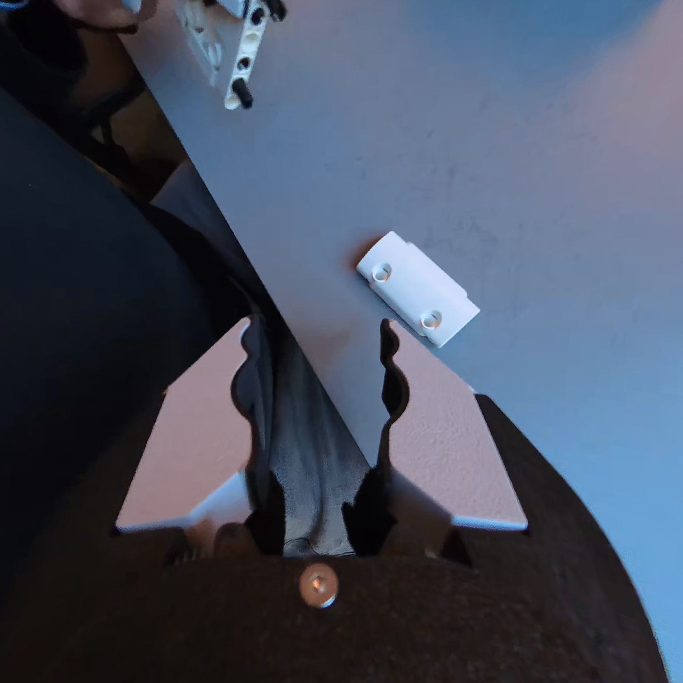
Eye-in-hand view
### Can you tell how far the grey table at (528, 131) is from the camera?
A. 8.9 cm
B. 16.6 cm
B

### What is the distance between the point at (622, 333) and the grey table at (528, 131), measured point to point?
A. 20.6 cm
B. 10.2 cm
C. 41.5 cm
B

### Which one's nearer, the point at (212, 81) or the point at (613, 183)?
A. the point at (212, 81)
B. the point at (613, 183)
A

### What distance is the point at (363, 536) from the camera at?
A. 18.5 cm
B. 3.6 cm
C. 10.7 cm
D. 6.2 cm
A

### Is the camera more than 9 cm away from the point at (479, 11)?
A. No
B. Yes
B

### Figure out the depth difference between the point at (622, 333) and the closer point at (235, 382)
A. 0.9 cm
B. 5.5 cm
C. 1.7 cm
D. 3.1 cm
B

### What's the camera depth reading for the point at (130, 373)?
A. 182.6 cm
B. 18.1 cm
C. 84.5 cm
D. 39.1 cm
B

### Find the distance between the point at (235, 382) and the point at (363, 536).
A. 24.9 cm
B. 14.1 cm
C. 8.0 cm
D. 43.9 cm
B

